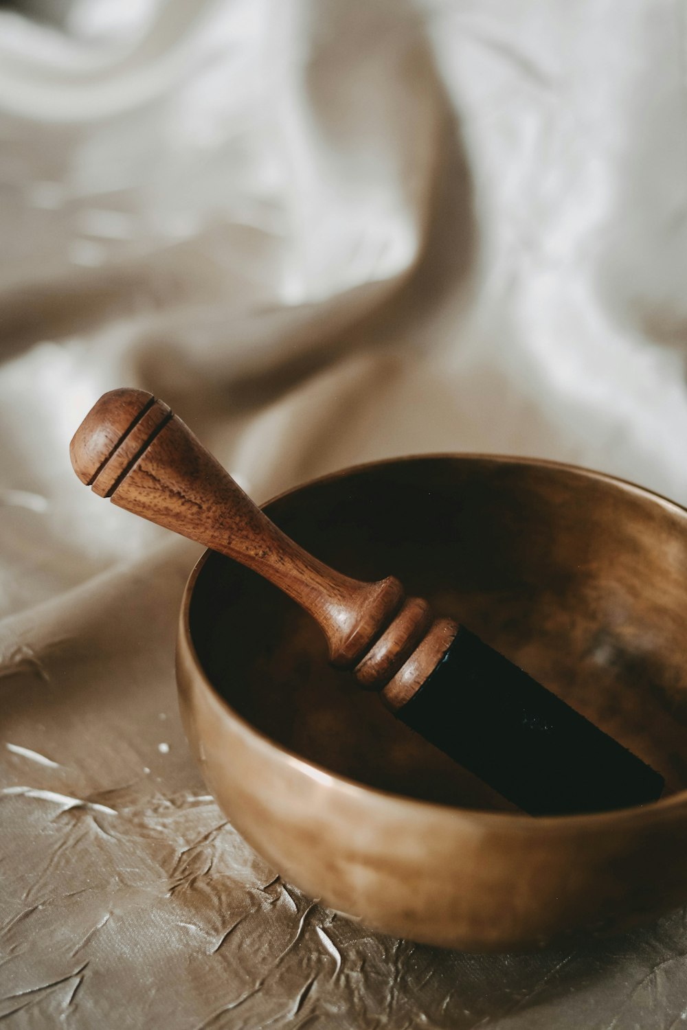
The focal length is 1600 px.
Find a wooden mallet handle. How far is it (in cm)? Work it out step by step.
Location: (243, 533)
Edge pixels: (88, 416), (431, 669)
Size in the image = sqrt((431 - 88)^2 + (669 - 416)^2) = 426 px
Real size: about 10.3 cm
Depth = focal length * real size / size in the image = 1600 * 10.3 / 426 = 38.7 cm
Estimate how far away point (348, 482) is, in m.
0.45
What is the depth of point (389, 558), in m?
0.47
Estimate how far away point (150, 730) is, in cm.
45.4
